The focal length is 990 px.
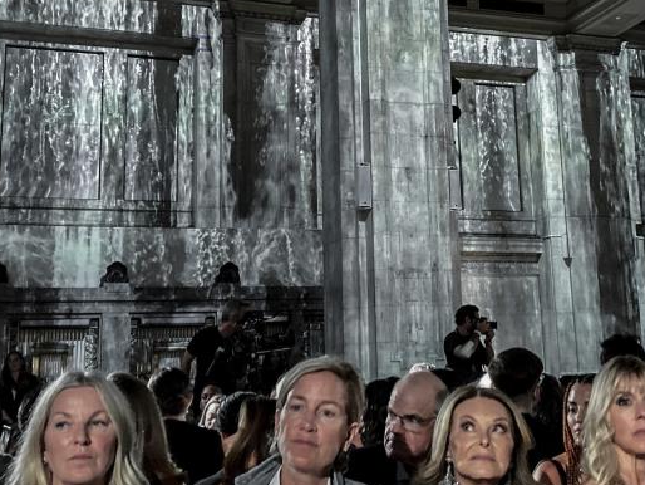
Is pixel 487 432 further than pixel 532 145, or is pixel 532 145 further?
pixel 532 145

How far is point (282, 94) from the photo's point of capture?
49.6 feet

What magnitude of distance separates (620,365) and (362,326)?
558 centimetres

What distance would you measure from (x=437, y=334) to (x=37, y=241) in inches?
272

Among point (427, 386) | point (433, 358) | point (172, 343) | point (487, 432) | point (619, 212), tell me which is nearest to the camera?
point (487, 432)

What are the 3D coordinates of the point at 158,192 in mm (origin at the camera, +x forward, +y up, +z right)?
(14696, 736, -2385)

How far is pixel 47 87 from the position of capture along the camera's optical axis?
14.5 meters

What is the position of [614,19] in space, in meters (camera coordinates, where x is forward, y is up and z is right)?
(16.23, 3.75, 4.93)

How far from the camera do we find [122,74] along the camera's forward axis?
14885mm

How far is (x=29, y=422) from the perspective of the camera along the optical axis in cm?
317

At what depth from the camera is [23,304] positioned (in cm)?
1294

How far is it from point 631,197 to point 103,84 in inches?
348

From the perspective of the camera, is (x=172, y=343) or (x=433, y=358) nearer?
(x=433, y=358)

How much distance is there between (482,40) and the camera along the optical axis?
53.9 feet

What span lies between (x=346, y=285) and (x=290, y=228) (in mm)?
5701

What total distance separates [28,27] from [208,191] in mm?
3515

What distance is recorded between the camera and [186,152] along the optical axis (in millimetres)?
14855

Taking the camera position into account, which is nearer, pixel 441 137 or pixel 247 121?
pixel 441 137

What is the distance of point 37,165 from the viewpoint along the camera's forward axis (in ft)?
46.9

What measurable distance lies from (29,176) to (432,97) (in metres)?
7.21

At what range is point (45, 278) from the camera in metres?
13.6

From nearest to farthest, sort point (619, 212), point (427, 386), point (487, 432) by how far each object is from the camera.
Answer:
1. point (487, 432)
2. point (427, 386)
3. point (619, 212)

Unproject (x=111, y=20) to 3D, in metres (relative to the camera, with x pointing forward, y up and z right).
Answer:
(14.86, 3.31, -3.16)
